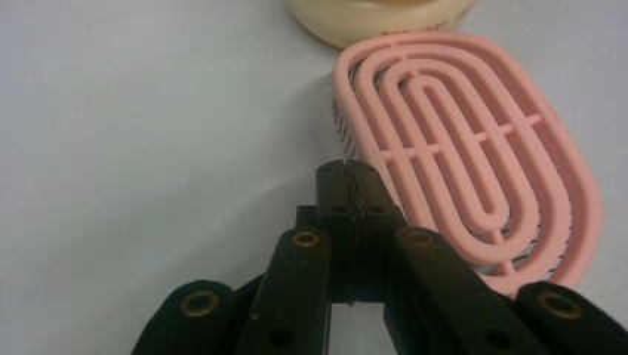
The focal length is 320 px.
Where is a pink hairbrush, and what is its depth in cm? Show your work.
Location: (448, 120)
Edge pixels: (371, 39), (580, 275)
Apparent span = sqrt((580 - 371)^2 + (275 - 39)^2) = 315 px
True span: about 10.5 cm
Distance = focal length * true span / apparent span = 320 * 10.5 / 315 = 10.7 cm
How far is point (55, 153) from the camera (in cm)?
14.1
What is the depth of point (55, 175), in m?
0.137
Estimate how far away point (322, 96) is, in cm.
15.3
